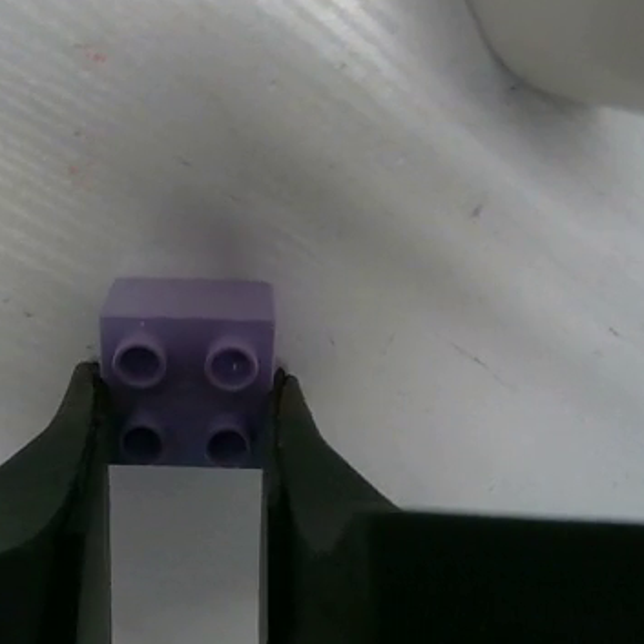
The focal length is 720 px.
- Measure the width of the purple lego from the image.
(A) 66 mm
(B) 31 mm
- B
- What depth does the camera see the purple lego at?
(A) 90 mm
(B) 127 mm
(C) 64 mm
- B
